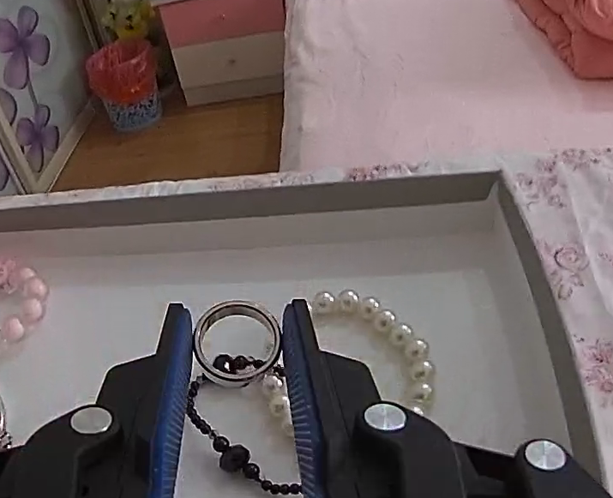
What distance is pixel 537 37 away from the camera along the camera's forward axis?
1051 mm

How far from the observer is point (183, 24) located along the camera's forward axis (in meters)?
1.690

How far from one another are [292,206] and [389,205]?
43 millimetres

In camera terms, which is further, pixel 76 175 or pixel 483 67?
pixel 76 175

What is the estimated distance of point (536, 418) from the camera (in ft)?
0.546

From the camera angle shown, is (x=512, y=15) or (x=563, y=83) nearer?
(x=563, y=83)

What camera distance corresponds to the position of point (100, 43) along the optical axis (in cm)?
202.3

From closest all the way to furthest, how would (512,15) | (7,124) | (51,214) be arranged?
(51,214), (512,15), (7,124)

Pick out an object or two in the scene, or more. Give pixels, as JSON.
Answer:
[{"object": "black bead bracelet", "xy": [241, 452]}, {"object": "steel ring", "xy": [237, 340]}, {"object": "white pearl bracelet", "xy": [399, 340]}]

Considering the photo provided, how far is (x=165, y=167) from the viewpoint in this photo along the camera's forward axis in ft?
5.412

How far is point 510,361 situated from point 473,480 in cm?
12.7

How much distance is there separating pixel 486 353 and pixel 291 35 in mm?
1206

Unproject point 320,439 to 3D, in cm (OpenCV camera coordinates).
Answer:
(0.3, 2.9, 7.7)

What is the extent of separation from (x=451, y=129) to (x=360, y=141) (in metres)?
0.155

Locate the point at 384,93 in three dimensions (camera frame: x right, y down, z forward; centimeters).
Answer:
(14.9, -28.3, 94.6)

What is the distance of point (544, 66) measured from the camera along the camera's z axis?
95.8cm

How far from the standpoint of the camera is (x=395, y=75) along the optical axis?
0.996 metres

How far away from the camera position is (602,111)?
32.50 inches
